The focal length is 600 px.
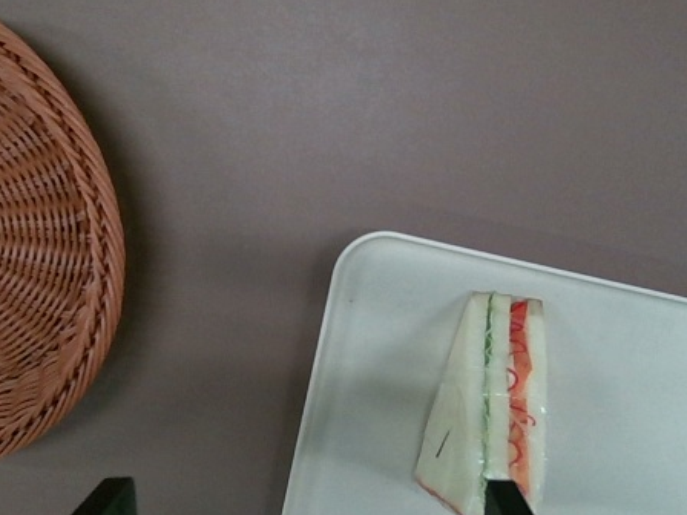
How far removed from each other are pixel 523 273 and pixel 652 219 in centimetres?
9.0

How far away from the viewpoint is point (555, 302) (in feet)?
1.292

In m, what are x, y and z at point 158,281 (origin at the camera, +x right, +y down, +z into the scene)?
(-0.123, 0.016, 0.399)

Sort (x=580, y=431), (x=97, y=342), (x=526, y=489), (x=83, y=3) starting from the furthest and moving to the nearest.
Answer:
1. (x=580, y=431)
2. (x=83, y=3)
3. (x=97, y=342)
4. (x=526, y=489)

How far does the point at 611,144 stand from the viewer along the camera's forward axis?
1.239ft

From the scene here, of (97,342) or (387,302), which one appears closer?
(97,342)

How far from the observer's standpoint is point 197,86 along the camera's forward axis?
1.246ft

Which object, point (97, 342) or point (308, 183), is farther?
point (308, 183)

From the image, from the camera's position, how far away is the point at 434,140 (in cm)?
38.1

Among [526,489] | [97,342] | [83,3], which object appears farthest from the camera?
[83,3]

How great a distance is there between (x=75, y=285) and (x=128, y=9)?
17.4 cm

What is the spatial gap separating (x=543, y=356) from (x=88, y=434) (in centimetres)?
31.7

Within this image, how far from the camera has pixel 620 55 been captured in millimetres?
369

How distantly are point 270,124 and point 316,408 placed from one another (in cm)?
19.2

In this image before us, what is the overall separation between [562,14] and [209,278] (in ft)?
0.907

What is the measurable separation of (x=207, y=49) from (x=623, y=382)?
0.351 meters

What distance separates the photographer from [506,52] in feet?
1.218

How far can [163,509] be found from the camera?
0.426m

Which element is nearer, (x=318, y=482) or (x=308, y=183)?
(x=308, y=183)

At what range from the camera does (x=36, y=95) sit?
1.067ft

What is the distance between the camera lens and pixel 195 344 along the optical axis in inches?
15.97

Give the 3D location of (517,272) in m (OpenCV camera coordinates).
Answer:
(0.115, 0.010, 0.391)

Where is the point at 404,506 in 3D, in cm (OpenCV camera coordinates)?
(4.4, 18.1, 41.9)
